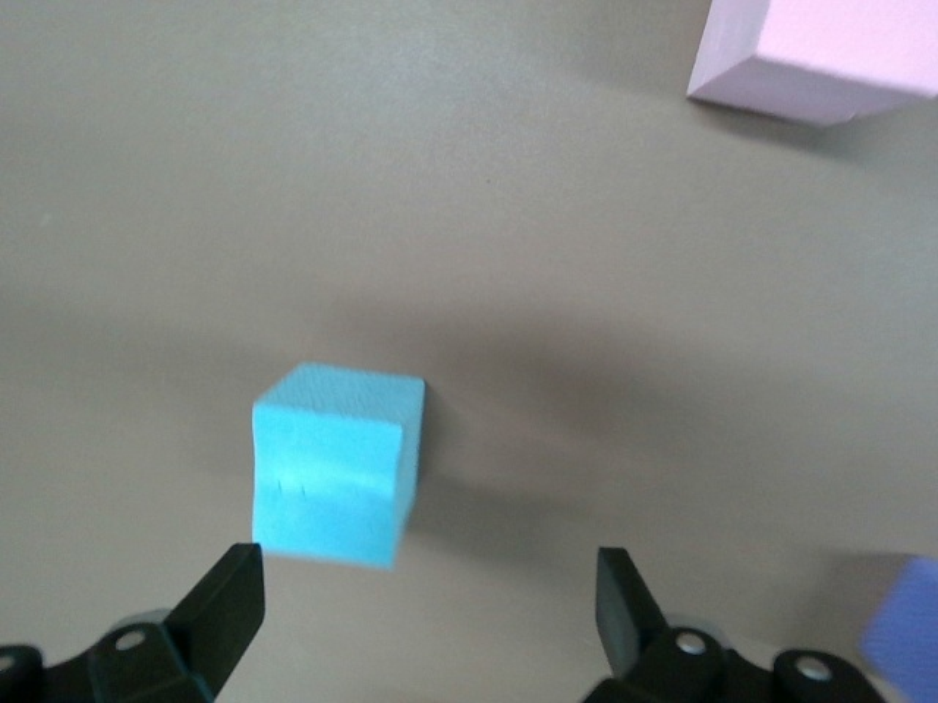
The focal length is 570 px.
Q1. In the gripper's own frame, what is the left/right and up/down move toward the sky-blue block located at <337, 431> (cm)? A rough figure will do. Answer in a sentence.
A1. The gripper should go 4 cm to the left and 2 cm up.

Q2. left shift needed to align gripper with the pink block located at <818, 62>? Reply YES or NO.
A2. NO

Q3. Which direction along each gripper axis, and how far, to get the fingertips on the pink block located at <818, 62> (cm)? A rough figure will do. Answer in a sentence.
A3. The gripper should go 12 cm to the right, 15 cm up and 2 cm forward.

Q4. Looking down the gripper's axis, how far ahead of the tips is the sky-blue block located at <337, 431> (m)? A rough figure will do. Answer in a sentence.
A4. In the gripper's forward direction, the gap from the tips to the sky-blue block located at <337, 431> measures 0.06 m.

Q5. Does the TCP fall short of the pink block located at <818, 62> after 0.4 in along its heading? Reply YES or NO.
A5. YES

